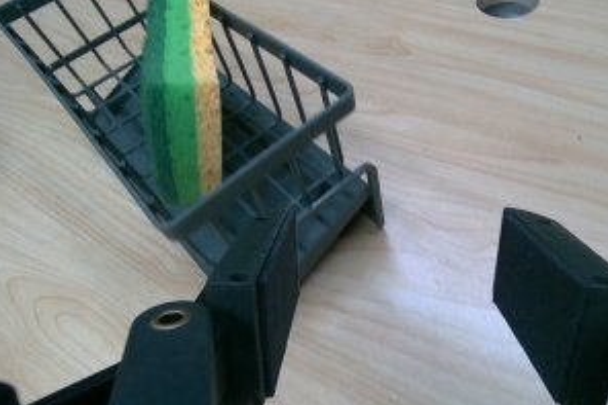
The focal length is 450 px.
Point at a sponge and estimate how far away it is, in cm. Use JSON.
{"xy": [177, 66], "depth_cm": 18.8}
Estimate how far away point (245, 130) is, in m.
0.287
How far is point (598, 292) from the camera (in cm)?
7.1
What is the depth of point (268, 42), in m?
0.208
